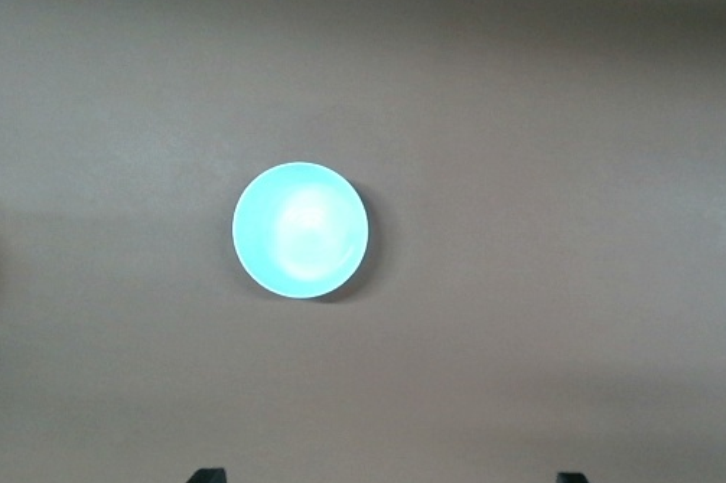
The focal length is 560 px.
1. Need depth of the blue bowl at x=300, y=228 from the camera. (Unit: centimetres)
53.1 centimetres
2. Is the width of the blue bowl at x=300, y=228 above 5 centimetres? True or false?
true
